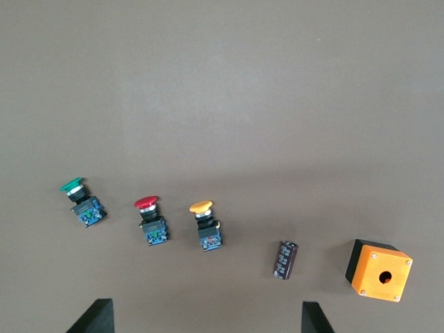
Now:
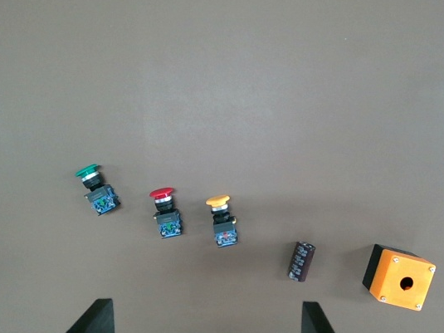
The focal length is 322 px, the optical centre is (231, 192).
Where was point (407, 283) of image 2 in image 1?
[385, 277]
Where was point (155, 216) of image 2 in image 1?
[141, 225]
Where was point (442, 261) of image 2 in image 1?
[420, 252]
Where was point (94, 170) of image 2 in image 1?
[78, 184]
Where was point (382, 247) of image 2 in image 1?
[362, 243]
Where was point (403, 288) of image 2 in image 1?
[382, 282]
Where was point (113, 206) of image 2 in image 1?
[99, 217]
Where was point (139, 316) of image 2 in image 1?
[134, 319]
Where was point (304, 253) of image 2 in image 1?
[287, 253]
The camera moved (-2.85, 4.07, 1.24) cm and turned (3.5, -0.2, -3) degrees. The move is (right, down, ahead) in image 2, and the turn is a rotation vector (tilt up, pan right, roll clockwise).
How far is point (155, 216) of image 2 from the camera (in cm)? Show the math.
In image 1: (141, 225)
Lens distortion: small
Corrected for the turn = (141, 225) rotated by (-3.5, 0.2, 3) degrees = (139, 240)
Shift in y = 240 - 216 = 24 px
Pixels from centre = 240 - 192 = 48 px
Depth = (focal length * move down - pixels from centre * move ahead) / shift = (322 * 4.07 - 48 * 1.24) / 24 = (1310.54 - 59.52) / 24 = 1251.02 / 24 = 52.1 cm
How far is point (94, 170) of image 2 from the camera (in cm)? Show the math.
In image 1: (78, 184)
Lens distortion: small
Corrected for the turn = (78, 184) rotated by (-3.5, 0.2, 3) degrees = (80, 196)
Shift in y = 196 - 170 = 26 px
Pixels from centre = 196 - 192 = 4 px
Depth = (focal length * move down - pixels from centre * move ahead) / shift = (322 * 4.07 - 4 * 1.24) / 26 = (1310.54 - 4.96) / 26 = 1305.58 / 26 = 50.2 cm
